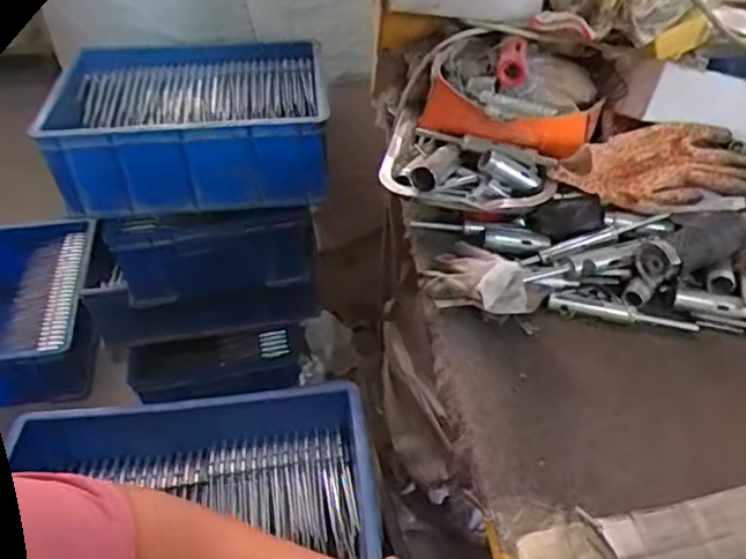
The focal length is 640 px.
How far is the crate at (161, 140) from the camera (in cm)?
99.2
